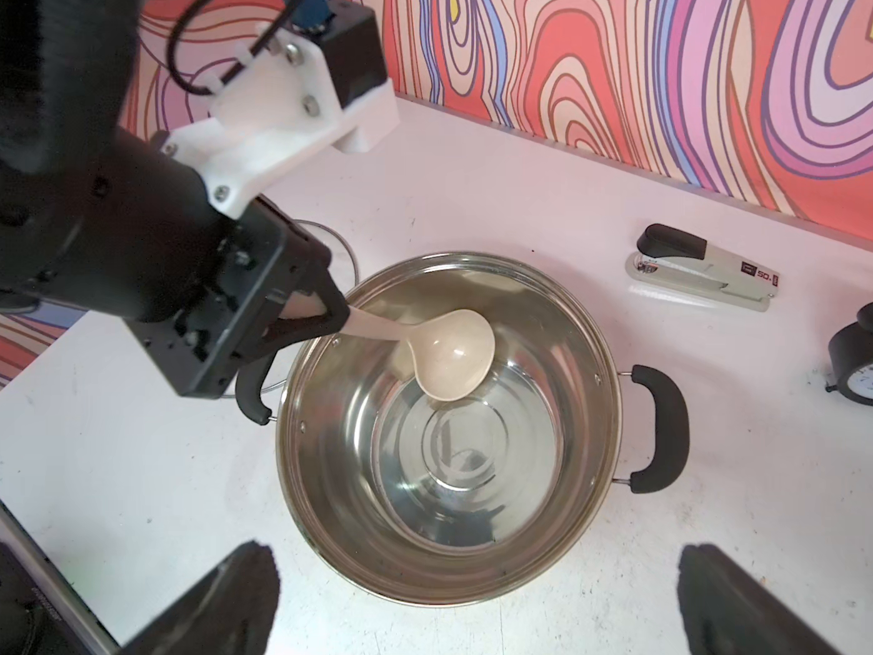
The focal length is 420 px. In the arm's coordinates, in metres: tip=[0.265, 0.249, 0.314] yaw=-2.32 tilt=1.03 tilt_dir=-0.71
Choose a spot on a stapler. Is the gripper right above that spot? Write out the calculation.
Stapler: pixel (677, 261)
Going straight down, the gripper lands at: (511, 605)
Gap right in the image ≈ 0.190 m
Gap up in the image ≈ 0.298 m
Image right, in the arm's axes = (cos(yaw), sin(yaw)) = (cos(-2.32), sin(-2.32)) = (-0.681, -0.732)
Image up, in the arm's axes = (-sin(yaw), cos(yaw)) = (0.732, -0.681)
Move = gap right * image right + gap up * image up = 0.190 * (-0.681, -0.732) + 0.298 * (0.732, -0.681) = (0.089, -0.342) m
Target = tip + move = (0.265, 0.249) + (0.089, -0.342) = (0.354, -0.093) m
Length of the move = sqrt(0.089^2 + (-0.342)^2) = 0.353 m
Lined up (within 0.02 m)? 0.353 >= 0.02, so no
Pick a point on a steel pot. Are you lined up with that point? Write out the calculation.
Steel pot: pixel (440, 498)
Going straight down, the gripper lands at: (511, 605)
Gap right in the image ≈ -0.065 m
Gap up in the image ≈ 0.080 m
Image right, in the arm's axes = (cos(yaw), sin(yaw)) = (cos(-2.32), sin(-2.32)) = (-0.681, -0.732)
Image up, in the arm's axes = (-sin(yaw), cos(yaw)) = (0.732, -0.681)
Move = gap right * image right + gap up * image up = -0.065 * (-0.681, -0.732) + 0.080 * (0.732, -0.681) = (0.103, -0.007) m
Target = tip + move = (0.265, 0.249) + (0.103, -0.007) = (0.368, 0.242) m
Length of the move = sqrt(0.103^2 + (-0.007)^2) = 0.103 m
Lined up (within 0.02 m)? 0.103 >= 0.02, so no
